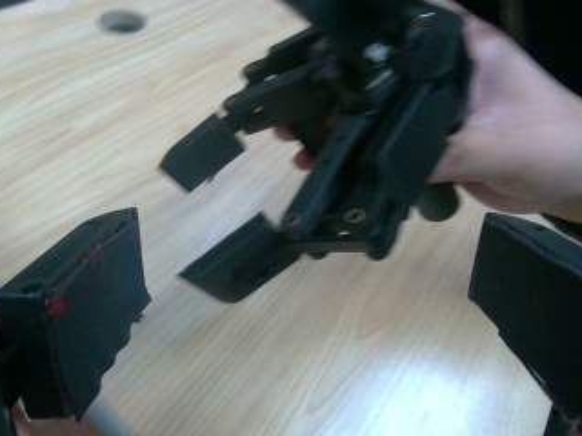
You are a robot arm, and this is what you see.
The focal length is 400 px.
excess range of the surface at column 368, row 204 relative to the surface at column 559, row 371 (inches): 2.0
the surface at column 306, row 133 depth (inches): 7.6
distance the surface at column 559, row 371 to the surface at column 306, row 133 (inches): 5.7
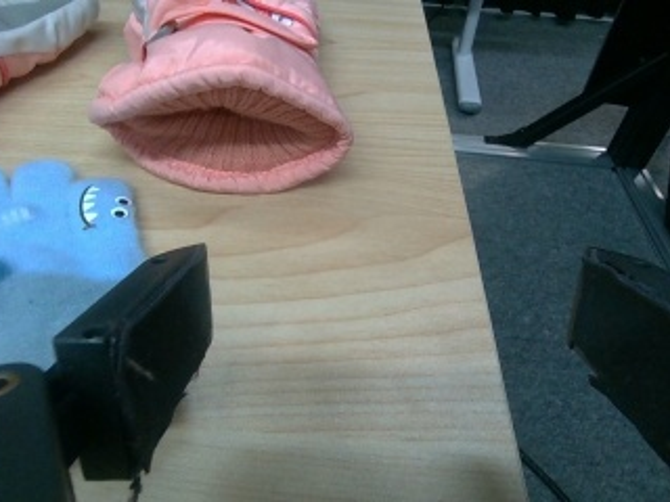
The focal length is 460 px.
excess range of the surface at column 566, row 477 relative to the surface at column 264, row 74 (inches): 21.2
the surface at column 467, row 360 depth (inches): 5.3
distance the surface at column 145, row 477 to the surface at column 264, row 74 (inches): 4.9
